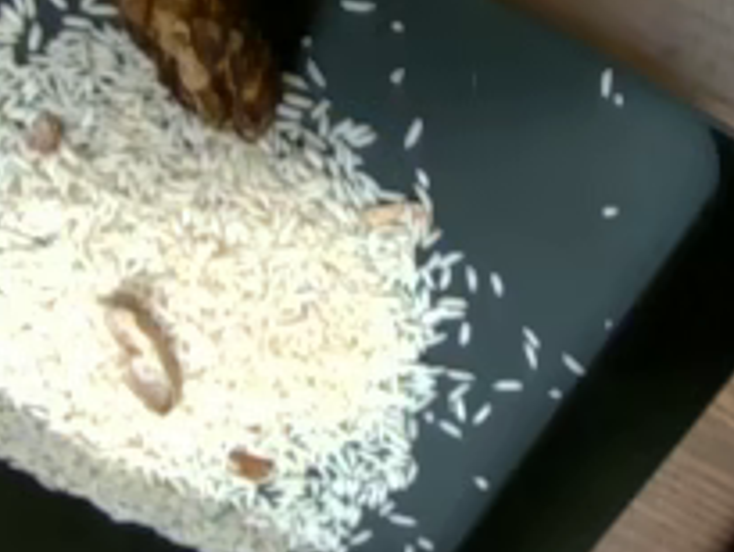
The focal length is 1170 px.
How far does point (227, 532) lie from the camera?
1.034 feet

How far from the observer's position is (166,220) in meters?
0.274

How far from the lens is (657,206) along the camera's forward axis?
259mm

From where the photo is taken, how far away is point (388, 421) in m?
0.293

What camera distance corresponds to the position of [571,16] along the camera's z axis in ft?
0.801

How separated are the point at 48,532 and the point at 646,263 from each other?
0.165 meters

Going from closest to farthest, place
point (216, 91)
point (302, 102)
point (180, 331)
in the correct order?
point (216, 91) → point (302, 102) → point (180, 331)

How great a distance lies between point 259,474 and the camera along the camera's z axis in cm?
30.5

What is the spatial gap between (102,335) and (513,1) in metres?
0.129

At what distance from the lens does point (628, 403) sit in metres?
0.272

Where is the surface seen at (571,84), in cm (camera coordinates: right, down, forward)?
(4.4, -4.2, 24.9)

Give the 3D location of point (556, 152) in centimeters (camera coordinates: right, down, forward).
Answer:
(4.2, -2.8, 25.6)

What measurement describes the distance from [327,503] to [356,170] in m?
0.093

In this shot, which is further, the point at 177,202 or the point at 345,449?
the point at 345,449

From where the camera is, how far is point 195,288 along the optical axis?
28.0 centimetres

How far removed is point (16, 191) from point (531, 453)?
140 millimetres

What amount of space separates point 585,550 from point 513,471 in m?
0.037

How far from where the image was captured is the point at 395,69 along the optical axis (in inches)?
9.94

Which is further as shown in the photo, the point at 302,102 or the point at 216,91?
the point at 302,102

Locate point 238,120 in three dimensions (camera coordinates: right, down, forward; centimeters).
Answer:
(-2.7, -3.3, 24.1)

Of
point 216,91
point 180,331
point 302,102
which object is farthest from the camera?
point 180,331

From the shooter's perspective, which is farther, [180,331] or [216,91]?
[180,331]

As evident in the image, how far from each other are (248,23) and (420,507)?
5.33 inches
